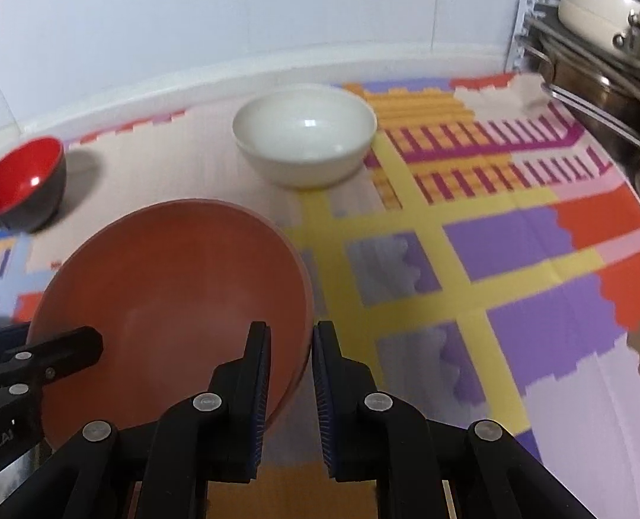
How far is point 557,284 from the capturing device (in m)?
0.259

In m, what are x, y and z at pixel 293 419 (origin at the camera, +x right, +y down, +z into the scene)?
(-0.015, 0.097, 0.207)

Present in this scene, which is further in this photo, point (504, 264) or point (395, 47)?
point (395, 47)

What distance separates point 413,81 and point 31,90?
1.652ft

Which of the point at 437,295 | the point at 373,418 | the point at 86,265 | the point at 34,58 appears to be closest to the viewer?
the point at 373,418

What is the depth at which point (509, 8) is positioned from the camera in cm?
38.2

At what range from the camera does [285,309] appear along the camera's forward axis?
0.146 m

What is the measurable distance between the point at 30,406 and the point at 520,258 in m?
0.326

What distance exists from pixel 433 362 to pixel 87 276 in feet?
0.691

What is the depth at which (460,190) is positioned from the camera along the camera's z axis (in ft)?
1.060

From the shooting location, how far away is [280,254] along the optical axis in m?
0.144

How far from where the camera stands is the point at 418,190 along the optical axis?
323 mm

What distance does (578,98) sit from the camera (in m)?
0.317

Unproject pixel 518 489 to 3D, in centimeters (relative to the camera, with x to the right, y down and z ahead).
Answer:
(4.1, 4.7, 5.5)

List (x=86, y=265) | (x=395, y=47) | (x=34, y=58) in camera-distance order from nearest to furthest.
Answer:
1. (x=86, y=265)
2. (x=34, y=58)
3. (x=395, y=47)

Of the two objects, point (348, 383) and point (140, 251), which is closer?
point (348, 383)

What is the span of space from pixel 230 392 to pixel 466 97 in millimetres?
471

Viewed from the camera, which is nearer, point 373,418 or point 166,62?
point 373,418

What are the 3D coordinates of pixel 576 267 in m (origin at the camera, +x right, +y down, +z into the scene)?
(0.230, 0.011, 0.268)

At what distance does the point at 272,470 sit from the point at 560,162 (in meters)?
0.423

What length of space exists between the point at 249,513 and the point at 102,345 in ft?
0.412

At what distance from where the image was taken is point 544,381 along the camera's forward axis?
21.3 centimetres

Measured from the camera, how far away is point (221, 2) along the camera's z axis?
12.55 inches
